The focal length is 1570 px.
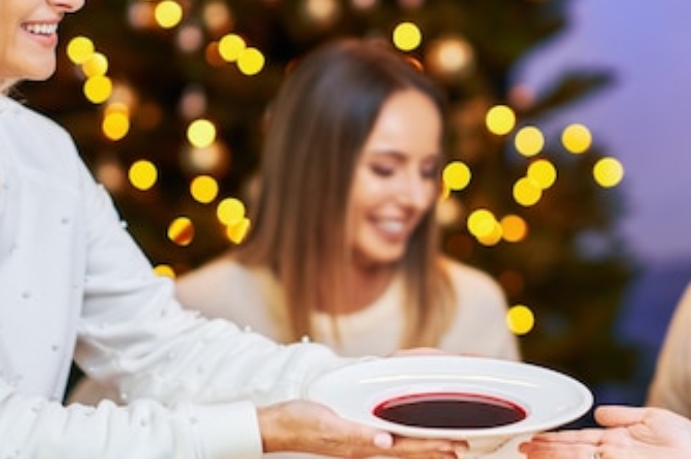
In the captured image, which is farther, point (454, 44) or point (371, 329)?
point (454, 44)

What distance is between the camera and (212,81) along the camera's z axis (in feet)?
13.8

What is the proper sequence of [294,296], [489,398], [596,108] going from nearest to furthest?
[489,398], [294,296], [596,108]

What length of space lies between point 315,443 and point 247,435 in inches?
3.3

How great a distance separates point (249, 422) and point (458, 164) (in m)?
2.55

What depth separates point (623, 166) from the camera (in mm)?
5285

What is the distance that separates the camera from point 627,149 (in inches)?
208

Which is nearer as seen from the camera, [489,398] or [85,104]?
[489,398]

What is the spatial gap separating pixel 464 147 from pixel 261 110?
1.82 ft

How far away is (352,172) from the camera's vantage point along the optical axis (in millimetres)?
2988

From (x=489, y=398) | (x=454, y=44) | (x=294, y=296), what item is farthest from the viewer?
(x=454, y=44)

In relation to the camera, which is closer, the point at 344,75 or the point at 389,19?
the point at 344,75

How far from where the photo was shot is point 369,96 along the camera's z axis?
9.85 ft

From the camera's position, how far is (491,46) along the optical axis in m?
4.23

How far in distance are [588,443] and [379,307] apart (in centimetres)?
121

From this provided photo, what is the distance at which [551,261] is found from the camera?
14.1ft

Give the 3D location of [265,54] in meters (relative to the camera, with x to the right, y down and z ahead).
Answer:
(-0.22, -0.48, 4.31)

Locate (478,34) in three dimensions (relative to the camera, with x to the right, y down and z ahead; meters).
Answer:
(0.36, -0.53, 4.21)

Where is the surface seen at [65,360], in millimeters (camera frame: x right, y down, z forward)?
(-363, 170, 2042)

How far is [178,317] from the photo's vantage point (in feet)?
7.15

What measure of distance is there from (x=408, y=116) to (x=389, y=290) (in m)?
0.34

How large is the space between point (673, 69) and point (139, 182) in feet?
6.28

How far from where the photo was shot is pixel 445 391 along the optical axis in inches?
73.7
